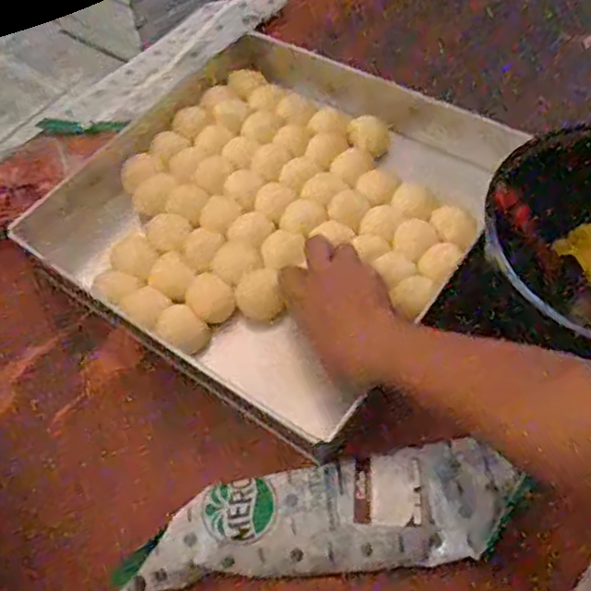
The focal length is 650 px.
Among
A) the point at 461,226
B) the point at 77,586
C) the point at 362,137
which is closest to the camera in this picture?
the point at 77,586

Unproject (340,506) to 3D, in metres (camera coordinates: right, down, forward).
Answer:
(0.037, 0.172, 0.529)

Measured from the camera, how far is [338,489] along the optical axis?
53.4 centimetres

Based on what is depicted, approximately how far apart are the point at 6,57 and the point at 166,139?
2.001 m

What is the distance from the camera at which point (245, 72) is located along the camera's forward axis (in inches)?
32.76

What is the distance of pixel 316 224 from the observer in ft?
2.251

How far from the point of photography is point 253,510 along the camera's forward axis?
0.531 m

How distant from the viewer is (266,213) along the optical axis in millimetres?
715

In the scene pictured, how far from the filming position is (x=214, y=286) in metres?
0.673

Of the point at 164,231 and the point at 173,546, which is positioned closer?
the point at 173,546

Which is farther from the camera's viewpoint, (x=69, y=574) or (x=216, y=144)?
(x=216, y=144)

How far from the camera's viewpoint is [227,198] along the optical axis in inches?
28.38

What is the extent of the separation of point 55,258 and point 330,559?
40.1cm

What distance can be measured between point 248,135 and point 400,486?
45.3cm

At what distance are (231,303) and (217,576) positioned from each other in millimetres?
267

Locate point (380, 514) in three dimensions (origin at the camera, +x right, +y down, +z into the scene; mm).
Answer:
(69, 178, 526)

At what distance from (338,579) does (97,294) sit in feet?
1.140

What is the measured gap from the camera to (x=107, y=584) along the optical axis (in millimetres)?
510

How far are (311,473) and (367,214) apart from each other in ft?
0.965

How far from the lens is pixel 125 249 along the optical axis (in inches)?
27.12

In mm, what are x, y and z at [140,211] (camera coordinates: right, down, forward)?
(-172, -93, 720)

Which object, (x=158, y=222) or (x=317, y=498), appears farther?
(x=158, y=222)

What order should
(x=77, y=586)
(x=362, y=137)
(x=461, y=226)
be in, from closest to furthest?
(x=77, y=586), (x=461, y=226), (x=362, y=137)
